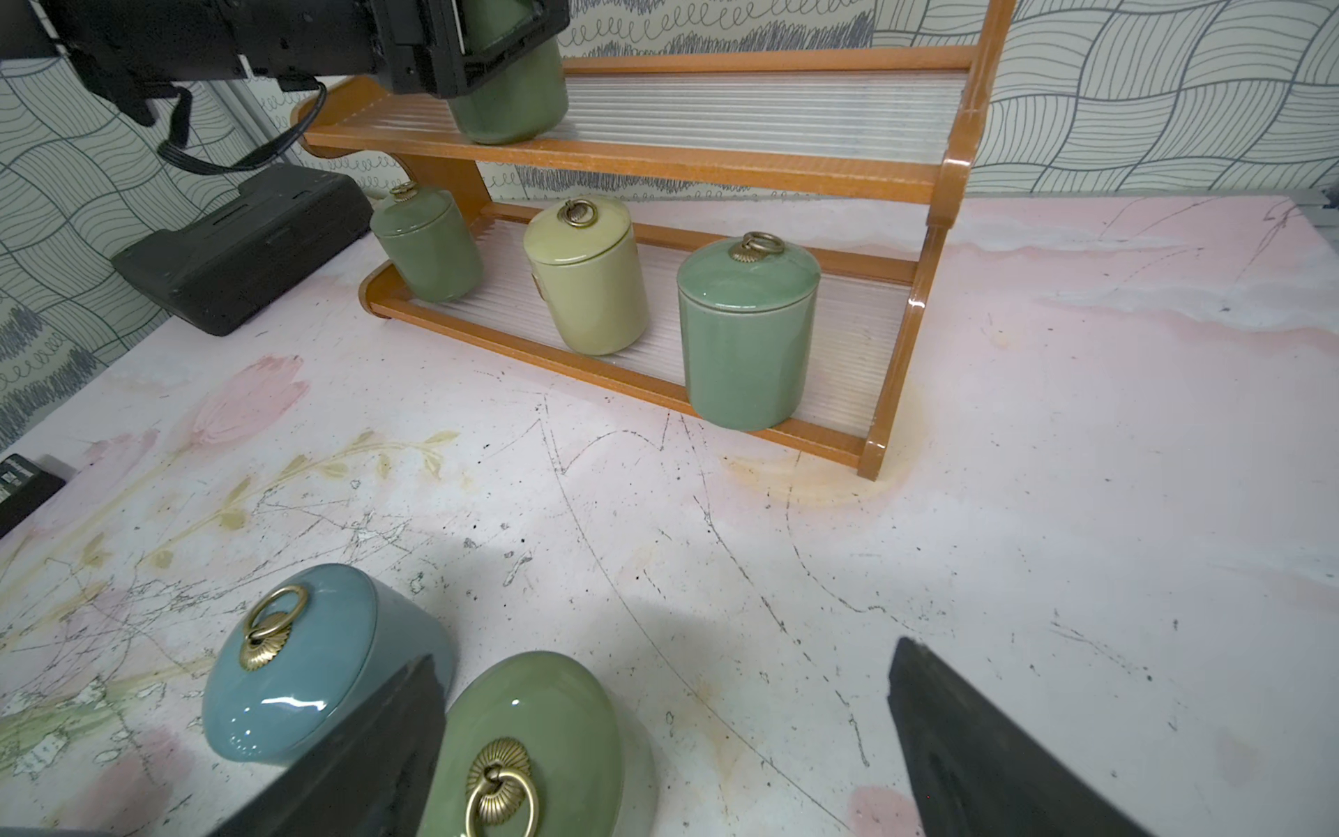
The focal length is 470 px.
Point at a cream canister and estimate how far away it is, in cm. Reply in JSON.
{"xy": [586, 280], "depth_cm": 32.3}
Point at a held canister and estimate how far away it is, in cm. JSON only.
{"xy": [508, 109], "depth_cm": 27.8}
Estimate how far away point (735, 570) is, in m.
0.272
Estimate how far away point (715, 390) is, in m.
0.281
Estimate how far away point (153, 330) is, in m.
0.590
